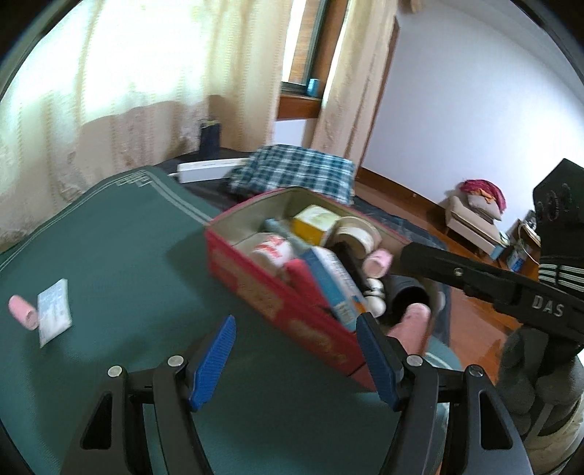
Please compute the straight-line distance between the spot at pixel <223, 167> and the spot at pixel <116, 273>. Report lengths in centimeters. Just the number.
30.4
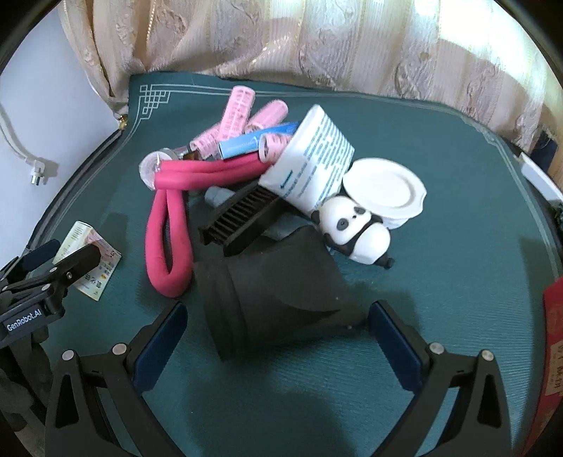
Please compute the straight-line distance between the spot at pixel <374, 381> and the spot at pixel <270, 171>. Report lengths in centimeters. Just the number.
13.6
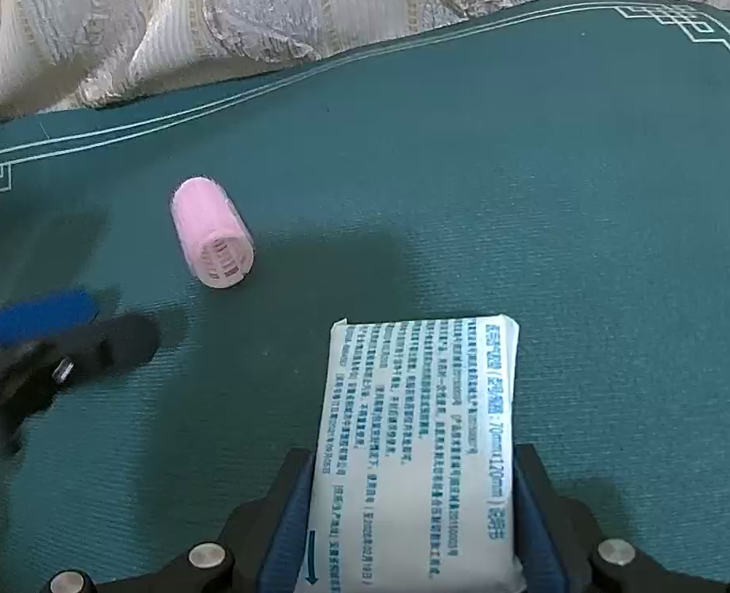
Please compute the straight-line distance between the spot at pixel <446, 170> and the spot at pixel <68, 154>. Report lengths in centimeters. Just the number.
40.5
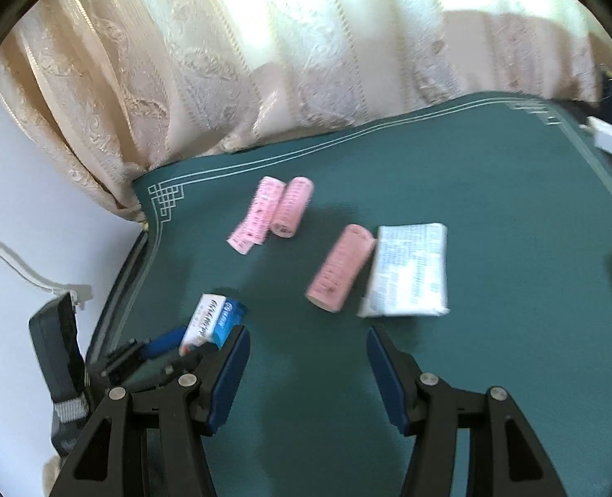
Please compute the straight-line distance between the spot at pixel <485, 110> and the spot at pixel <254, 220>. Report lengths in centimeters. Just the number.
34.4
